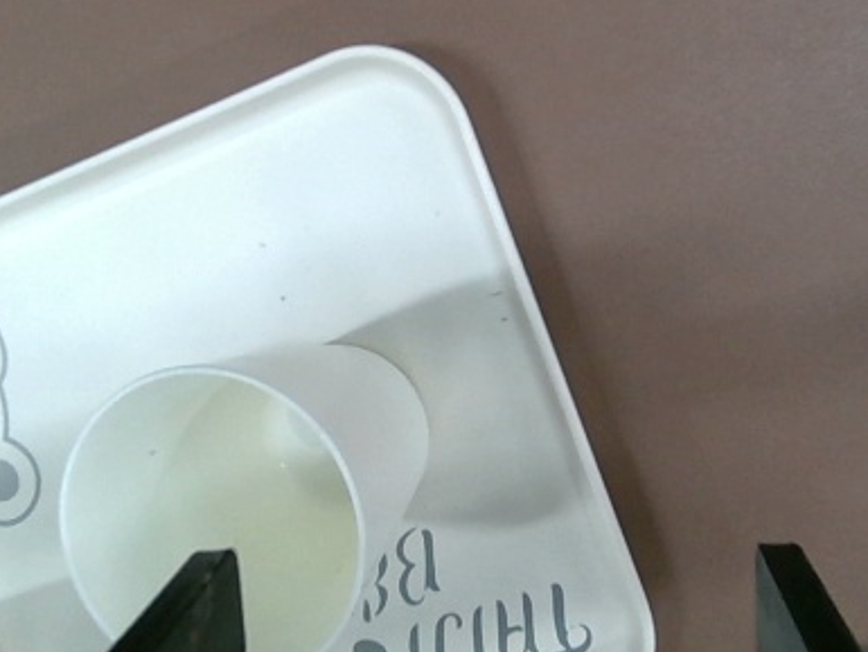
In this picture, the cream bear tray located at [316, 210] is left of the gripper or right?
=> Left.
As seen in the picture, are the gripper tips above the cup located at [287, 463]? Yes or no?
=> No.
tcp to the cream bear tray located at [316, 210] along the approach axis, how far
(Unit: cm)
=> Approx. 12.1cm.
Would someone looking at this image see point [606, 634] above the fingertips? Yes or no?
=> No.
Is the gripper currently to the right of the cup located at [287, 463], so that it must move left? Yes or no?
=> Yes.
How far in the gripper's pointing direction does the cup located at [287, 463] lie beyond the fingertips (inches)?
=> Approx. 4.6in.
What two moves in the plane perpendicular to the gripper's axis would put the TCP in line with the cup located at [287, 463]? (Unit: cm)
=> 7.5cm to the left, 2.5cm down.
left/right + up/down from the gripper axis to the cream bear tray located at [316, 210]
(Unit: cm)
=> 6.4cm to the left, 5.6cm up.
